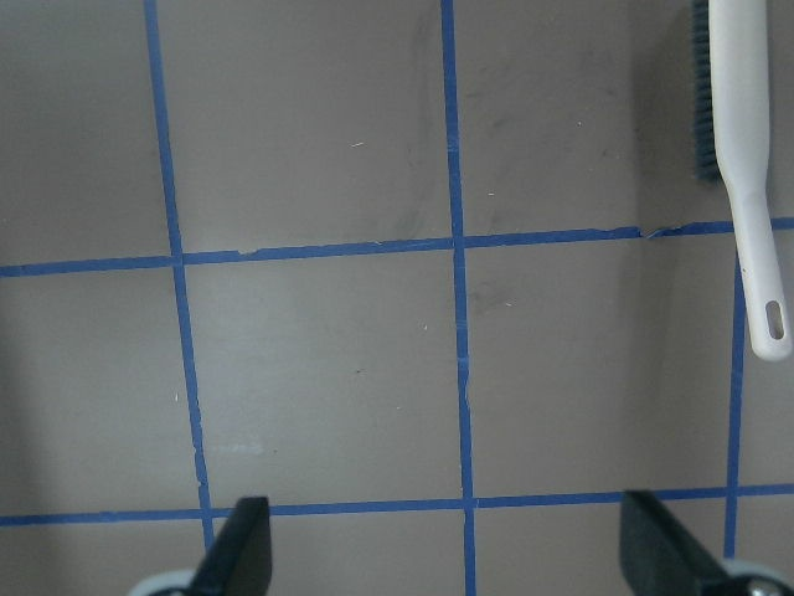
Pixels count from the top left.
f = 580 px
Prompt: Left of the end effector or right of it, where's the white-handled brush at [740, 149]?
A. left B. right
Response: B

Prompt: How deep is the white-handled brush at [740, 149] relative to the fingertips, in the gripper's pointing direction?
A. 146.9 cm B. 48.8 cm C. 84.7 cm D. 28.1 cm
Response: D

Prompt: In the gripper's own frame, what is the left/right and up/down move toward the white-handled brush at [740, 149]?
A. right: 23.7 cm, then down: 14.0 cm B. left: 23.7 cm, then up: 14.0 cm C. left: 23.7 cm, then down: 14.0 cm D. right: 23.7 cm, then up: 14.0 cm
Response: D

